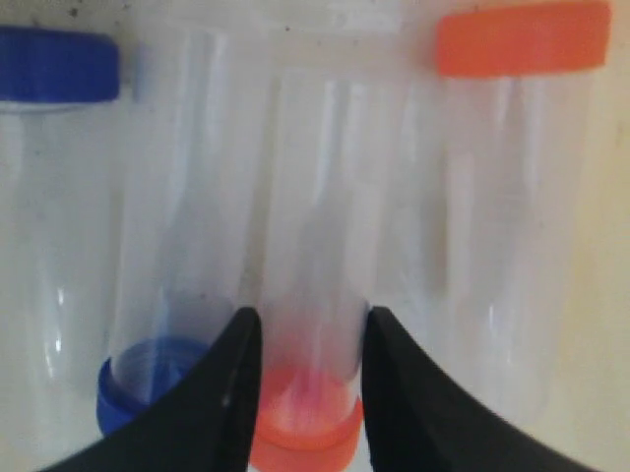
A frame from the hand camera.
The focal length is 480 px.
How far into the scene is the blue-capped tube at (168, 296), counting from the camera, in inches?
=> Around 4.8 in
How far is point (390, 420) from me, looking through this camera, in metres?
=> Around 0.087 m
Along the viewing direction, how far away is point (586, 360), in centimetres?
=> Around 14.4 cm
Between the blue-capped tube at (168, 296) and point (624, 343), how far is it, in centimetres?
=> Around 13.0 cm
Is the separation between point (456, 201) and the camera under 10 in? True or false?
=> True
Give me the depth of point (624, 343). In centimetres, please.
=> Around 14.3 cm
